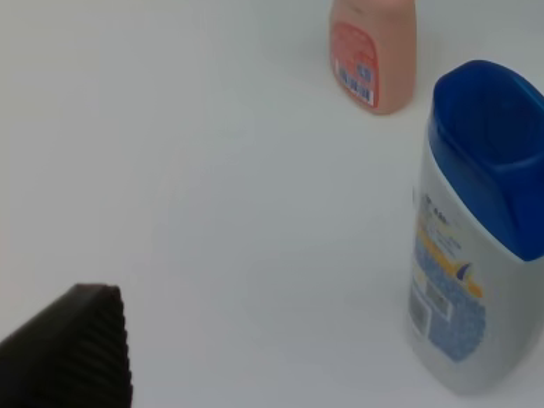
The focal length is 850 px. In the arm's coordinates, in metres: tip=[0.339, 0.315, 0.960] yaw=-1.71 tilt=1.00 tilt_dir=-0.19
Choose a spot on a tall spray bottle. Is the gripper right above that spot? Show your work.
Tall spray bottle: at (487, 222)
Going straight down, the gripper lands: below the image
Gap right in the image ≈ 0.040 m
Gap up in the image ≈ 0.071 m
Image right, in the arm's axes = (cos(yaw), sin(yaw)) = (cos(-1.71), sin(-1.71)) = (-0.139, -0.990)
Image up, in the arm's axes = (-sin(yaw), cos(yaw)) = (0.990, -0.139)
Move = gap right × image right + gap up × image up = 0.040 × (-0.139, -0.990) + 0.071 × (0.990, -0.139) = (0.065, -0.049) m
New position = tip + move = (0.339, 0.315) + (0.065, -0.049) = (0.404, 0.266) m
Length of the move = √(0.065² + (-0.049)²) = 0.081 m
Lined up (within 0.02 m)? 0.081 ≥ 0.02, so no
